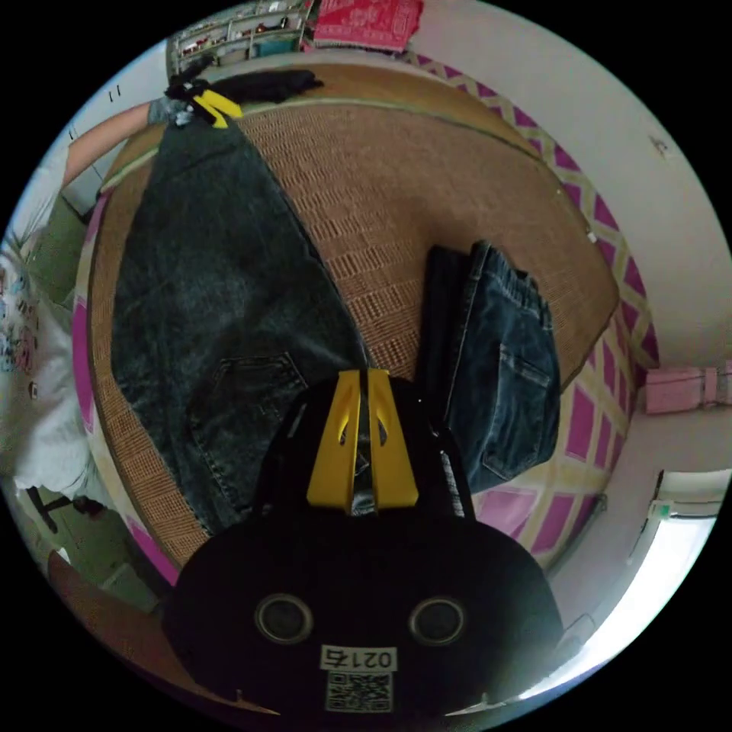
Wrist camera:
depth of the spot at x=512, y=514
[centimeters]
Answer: 37.4cm
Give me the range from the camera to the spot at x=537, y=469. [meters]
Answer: 0.401m
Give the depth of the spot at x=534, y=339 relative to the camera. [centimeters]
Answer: 32.9cm
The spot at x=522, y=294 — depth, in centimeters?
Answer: 31.4cm
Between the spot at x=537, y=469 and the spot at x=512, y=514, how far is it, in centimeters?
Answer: 12.6cm
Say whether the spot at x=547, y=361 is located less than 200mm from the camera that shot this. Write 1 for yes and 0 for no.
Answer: 0
